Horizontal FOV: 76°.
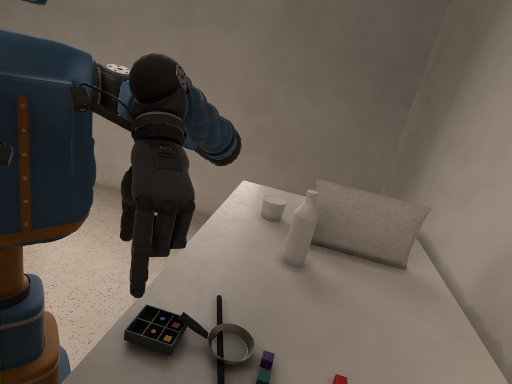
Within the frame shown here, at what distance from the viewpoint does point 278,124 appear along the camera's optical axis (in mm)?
3172

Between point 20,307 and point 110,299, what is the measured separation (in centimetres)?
134.5

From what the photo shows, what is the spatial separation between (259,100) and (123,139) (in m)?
1.55

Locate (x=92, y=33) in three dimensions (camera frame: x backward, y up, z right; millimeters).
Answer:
(-3269, 1584, -1634)

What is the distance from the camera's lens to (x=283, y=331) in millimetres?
922

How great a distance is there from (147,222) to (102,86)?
57.4 centimetres

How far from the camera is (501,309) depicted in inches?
43.00

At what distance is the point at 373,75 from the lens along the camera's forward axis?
2887 millimetres

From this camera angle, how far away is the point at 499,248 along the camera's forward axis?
1.18 metres

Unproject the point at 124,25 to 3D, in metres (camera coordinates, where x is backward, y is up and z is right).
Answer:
(-3.184, 1.620, -1.280)

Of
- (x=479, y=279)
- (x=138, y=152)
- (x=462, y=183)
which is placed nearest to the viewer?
(x=138, y=152)

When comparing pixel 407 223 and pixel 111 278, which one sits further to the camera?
pixel 111 278

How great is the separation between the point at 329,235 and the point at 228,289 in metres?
0.56

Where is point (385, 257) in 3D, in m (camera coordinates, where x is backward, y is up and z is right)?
(-1.400, -0.280, 0.554)

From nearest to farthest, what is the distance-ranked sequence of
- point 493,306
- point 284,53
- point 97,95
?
point 97,95 → point 493,306 → point 284,53

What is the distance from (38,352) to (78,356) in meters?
0.91

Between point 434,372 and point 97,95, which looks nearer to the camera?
point 97,95

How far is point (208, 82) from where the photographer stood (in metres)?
3.19

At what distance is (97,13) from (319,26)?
7.069 ft

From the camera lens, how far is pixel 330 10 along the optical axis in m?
2.81

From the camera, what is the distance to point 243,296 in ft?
3.38

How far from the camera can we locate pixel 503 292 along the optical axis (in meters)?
1.10
